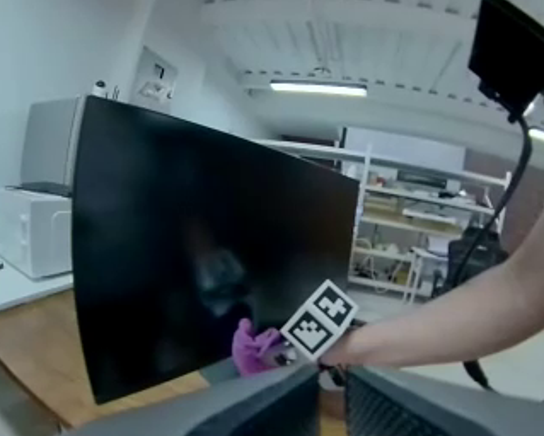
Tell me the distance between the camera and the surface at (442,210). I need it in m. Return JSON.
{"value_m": 2.74}

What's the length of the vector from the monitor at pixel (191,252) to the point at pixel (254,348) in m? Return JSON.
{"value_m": 0.21}

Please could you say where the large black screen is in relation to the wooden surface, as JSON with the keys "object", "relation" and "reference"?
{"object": "large black screen", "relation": "on", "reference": "wooden surface"}

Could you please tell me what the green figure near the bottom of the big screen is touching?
The figure is purple, not green.

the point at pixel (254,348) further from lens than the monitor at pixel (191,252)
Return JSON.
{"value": true}

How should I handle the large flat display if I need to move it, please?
Please hold it by its frame or stand with both hands and avoid pressing on the panel.

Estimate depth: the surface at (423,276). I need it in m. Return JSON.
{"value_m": 2.66}

